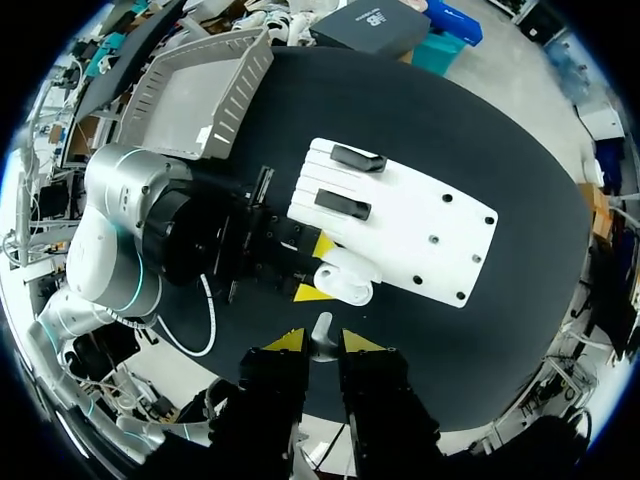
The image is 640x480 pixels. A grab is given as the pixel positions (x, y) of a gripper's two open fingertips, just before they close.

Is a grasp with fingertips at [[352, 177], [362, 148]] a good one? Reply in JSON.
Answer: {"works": true}

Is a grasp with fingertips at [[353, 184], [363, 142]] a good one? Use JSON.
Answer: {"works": true}

